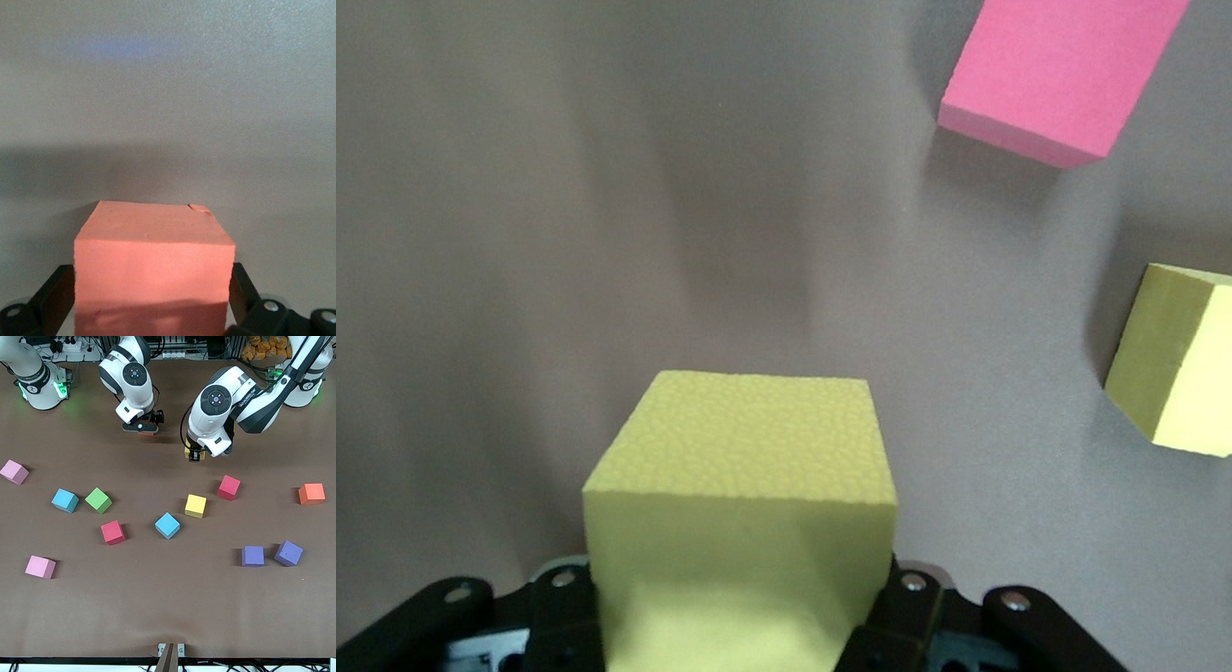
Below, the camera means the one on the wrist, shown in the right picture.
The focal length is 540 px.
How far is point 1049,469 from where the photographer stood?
273 mm

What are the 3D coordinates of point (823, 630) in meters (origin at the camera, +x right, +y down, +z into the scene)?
(0.007, 0.059, 0.111)

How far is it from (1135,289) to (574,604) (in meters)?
0.25

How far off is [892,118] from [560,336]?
216 mm

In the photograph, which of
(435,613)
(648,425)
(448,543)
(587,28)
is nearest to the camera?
(435,613)

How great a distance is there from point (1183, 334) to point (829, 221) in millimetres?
153

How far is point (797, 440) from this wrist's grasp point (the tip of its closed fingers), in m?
0.06

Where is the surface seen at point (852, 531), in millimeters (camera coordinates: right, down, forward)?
(12, 37, 105)

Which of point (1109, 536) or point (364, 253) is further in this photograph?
point (364, 253)

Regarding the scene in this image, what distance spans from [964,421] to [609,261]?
0.21 meters

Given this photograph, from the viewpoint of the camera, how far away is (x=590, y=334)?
0.31 metres

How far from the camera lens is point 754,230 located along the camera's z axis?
274 millimetres

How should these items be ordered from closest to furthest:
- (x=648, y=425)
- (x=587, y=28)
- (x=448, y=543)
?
(x=648, y=425) < (x=587, y=28) < (x=448, y=543)

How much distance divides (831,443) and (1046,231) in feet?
0.58

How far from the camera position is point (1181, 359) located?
0.20 metres

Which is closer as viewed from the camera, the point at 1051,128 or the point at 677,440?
the point at 677,440

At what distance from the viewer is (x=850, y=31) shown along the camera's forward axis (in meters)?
0.24

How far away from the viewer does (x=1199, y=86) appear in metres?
0.22

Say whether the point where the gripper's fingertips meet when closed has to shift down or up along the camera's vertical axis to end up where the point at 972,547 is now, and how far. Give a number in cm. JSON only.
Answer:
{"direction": "down", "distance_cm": 4.9}

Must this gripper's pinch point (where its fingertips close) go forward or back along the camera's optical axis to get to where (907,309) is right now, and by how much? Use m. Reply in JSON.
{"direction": "forward", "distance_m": 0.104}

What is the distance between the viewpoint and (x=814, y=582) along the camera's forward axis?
108mm

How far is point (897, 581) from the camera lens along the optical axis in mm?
114

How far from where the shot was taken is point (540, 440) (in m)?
0.34

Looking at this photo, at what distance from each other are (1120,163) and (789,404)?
194 millimetres

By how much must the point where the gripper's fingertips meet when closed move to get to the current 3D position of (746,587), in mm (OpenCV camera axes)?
(2, -13, -56)

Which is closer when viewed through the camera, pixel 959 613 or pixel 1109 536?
pixel 959 613

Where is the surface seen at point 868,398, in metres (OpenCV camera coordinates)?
(0.022, 0.015, 0.147)
